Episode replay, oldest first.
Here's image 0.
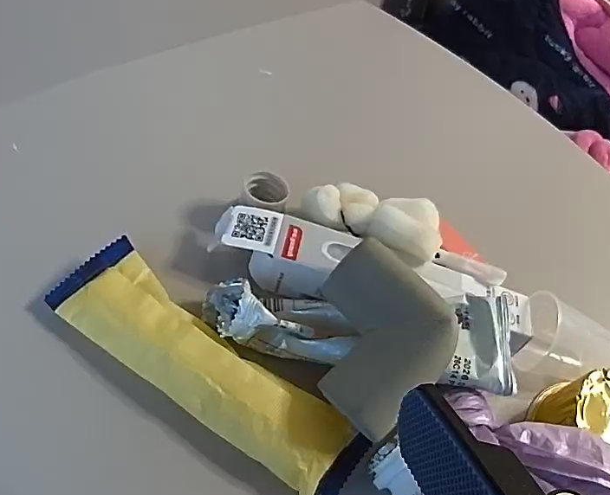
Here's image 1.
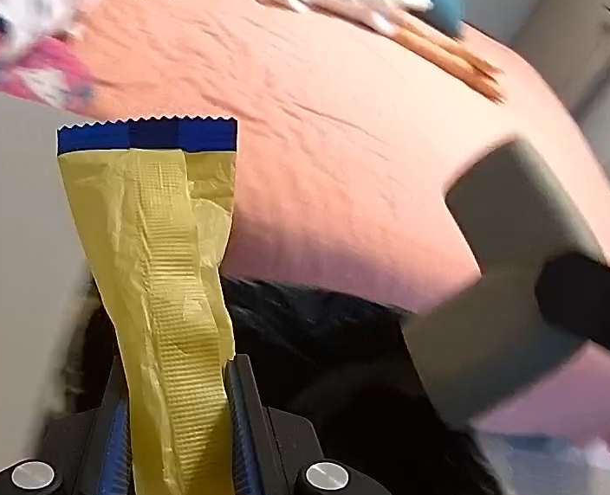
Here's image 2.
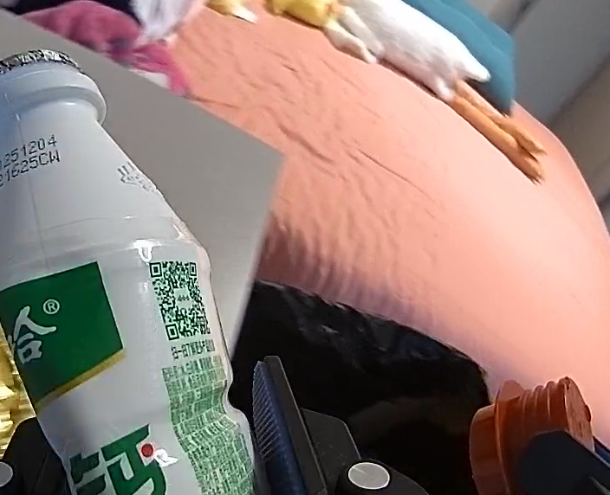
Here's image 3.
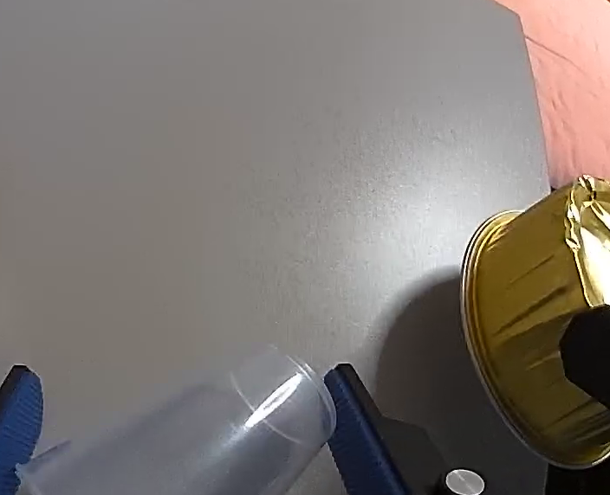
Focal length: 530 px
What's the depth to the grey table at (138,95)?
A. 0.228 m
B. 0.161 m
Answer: B.
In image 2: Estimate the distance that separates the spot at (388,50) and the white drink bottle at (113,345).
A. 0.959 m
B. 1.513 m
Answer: B.
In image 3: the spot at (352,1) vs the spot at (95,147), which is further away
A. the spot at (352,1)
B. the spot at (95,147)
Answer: A.
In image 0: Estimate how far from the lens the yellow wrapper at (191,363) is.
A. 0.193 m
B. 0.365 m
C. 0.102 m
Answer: A.
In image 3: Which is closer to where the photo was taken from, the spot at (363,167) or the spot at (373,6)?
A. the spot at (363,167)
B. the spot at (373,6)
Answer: A.
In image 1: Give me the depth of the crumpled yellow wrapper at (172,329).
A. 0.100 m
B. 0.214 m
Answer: A.
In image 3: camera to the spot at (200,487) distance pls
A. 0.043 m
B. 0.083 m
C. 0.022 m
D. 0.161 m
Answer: B.
